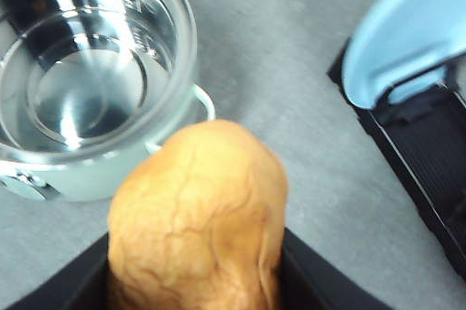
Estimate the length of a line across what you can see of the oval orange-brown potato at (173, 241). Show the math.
True span ~ 4.1 cm
Opposite edges: (110, 241), (281, 243)
Span in the image = sqrt((281 - 110)**2 + (243 - 241)**2) = 171 px
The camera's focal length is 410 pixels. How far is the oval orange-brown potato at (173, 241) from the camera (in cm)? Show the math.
Distance from the camera = focal length * true span / span in the image = 410 * 4.1 / 171 = 9.8 cm
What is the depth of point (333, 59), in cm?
51.5
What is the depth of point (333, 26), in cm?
53.1
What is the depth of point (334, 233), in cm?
44.6
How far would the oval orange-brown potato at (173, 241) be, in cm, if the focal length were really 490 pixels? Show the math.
Distance from the camera = focal length * true span / span in the image = 490 * 4.1 / 171 = 11.7 cm
